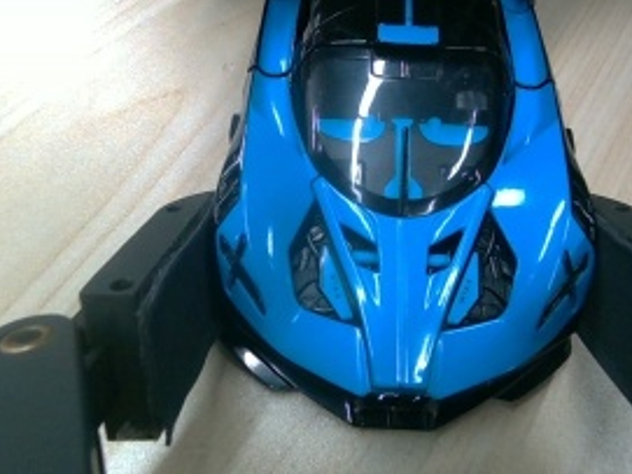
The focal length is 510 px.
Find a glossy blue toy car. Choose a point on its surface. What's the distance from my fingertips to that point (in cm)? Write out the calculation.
Where the fingertips would meet: at (386, 228), depth ~ 11.4 cm
Glossy blue toy car: at (406, 211), depth ~ 8.1 cm
Forward = object depth - fingertip depth = 8.1 - 11.4 = -3.3 cm
Right of the fingertips ~ 0.1 cm
Down from the fingertips ~ -0.5 cm
Straight-line distance = sqrt(forward**2 + right**2 + down**2) = sqrt((-3.3)**2 + 0.1**2 + (-0.5)**2) = 3.3 cm
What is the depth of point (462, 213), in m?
0.081
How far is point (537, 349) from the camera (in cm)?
7.7
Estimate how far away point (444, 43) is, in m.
0.090
